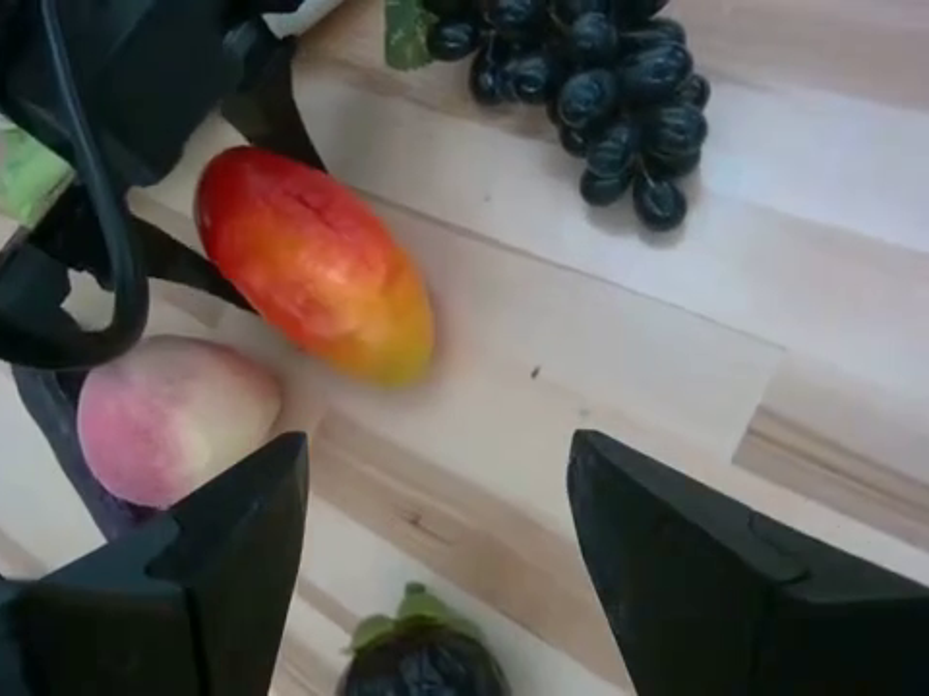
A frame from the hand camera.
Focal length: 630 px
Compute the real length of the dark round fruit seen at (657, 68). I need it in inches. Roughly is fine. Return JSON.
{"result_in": 1}

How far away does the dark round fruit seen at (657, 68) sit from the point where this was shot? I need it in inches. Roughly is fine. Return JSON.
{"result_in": 8}

